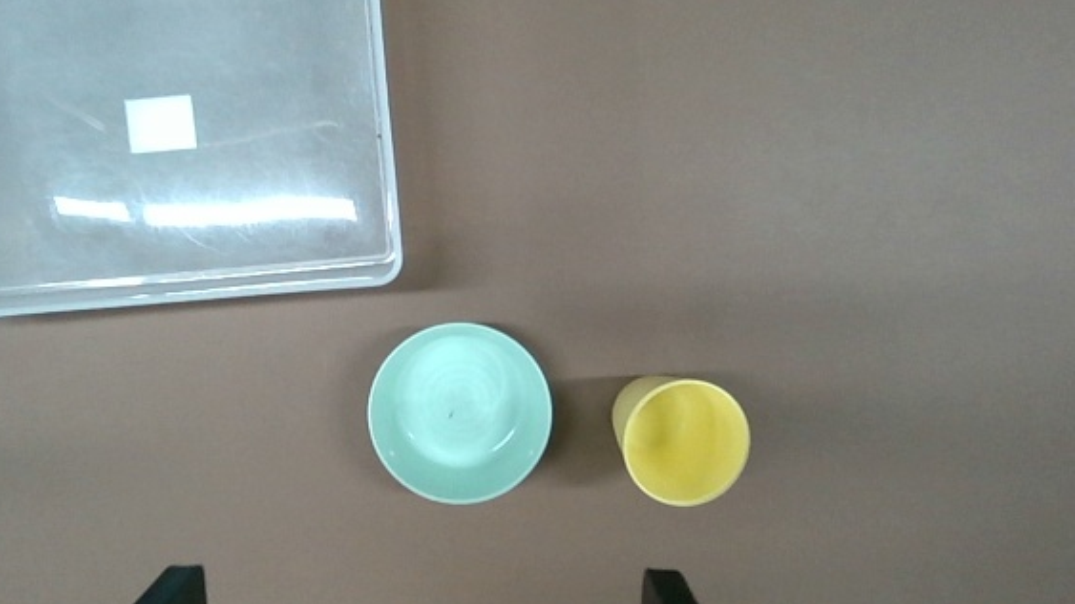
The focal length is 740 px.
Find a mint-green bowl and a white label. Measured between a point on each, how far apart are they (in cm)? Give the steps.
Mint-green bowl: at (461, 406), depth ≈ 52.3 cm
White label: at (161, 123), depth ≈ 50.1 cm
Offset across the image ≈ 28.1 cm
Depth offset = 52.3 − 50.1 = 2.2 cm
Distance = √(offset across the image² + depth offset²) = √(28.1² + 2.2²) = 28.2 cm
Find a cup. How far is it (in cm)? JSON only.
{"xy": [682, 431], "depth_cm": 51.6}
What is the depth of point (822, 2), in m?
0.499
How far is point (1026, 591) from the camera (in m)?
0.543
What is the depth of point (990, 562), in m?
0.540
